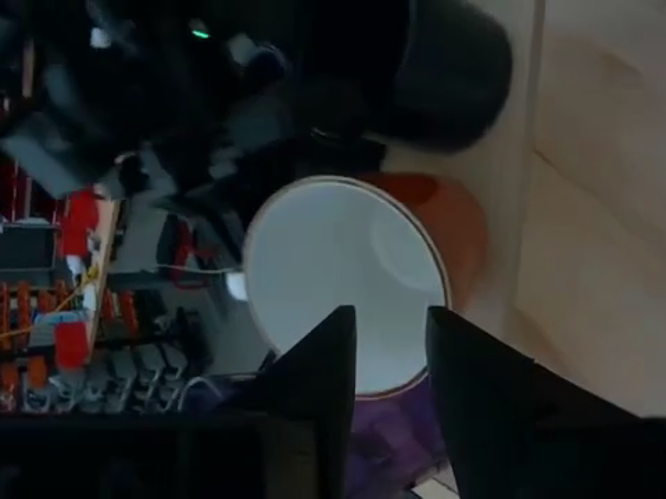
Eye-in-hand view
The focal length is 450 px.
farther of the spot at (140, 232) and the spot at (157, 331) = The spot at (140, 232).
the spot at (457, 35) depth = 228 mm.
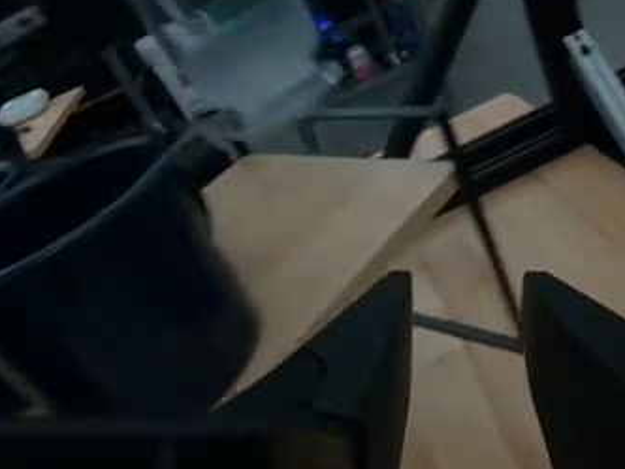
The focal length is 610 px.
farther of the spot at (245, 260) and the spot at (100, 330) = The spot at (245, 260).
the spot at (345, 388) depth = 66 mm.
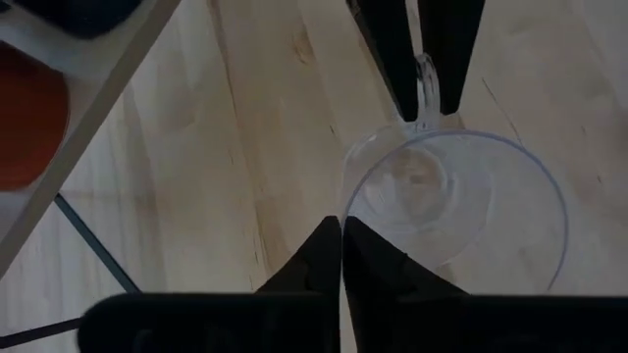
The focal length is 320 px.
farther of the spot at (541, 126) and the spot at (412, 281) = The spot at (541, 126).
the spot at (412, 280) depth = 63 mm.
